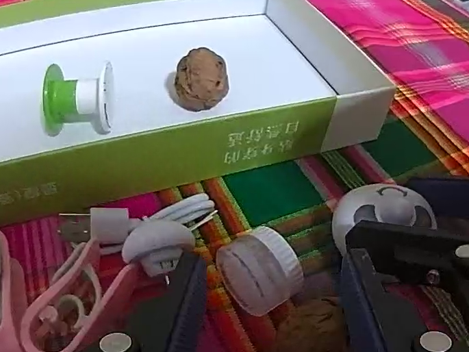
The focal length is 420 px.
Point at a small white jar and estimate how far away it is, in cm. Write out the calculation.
Location: (257, 272)
Edges: (238, 235), (282, 303)
Size in the image = sqrt((282 - 238)^2 + (303 - 235)^2) = 81 px
Real size ≈ 2.6 cm
Distance from the camera = focal length * real size / size in the image = 420 * 2.6 / 81 = 13.5 cm
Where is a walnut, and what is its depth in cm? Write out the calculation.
Location: (203, 80)
Edges: (181, 106), (219, 55)
Size in the image = sqrt((219 - 181)^2 + (106 - 55)^2) = 64 px
Real size ≈ 3.2 cm
Distance from the camera = focal length * real size / size in the image = 420 * 3.2 / 64 = 21.0 cm
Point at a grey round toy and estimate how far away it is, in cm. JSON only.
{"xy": [376, 210], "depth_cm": 15.4}
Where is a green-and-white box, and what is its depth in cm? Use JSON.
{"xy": [109, 183], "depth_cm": 15.9}
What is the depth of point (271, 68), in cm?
25.6
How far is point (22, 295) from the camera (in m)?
0.123
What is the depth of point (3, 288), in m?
0.111
